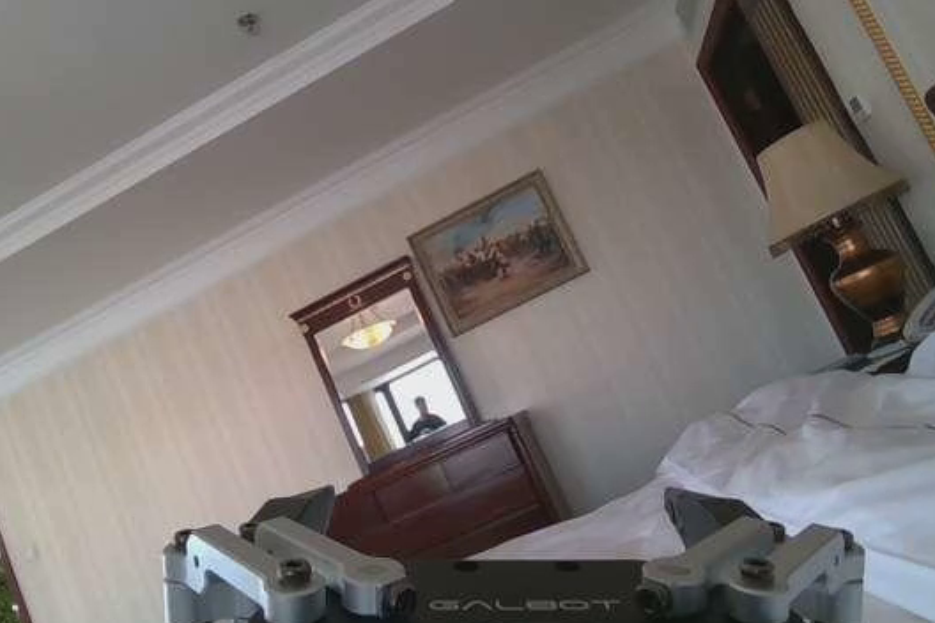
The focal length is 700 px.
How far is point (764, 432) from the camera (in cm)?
126.4
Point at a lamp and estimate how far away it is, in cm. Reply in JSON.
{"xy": [819, 177], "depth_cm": 208.9}
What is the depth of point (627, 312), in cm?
354.4
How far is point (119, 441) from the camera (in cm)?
407.4
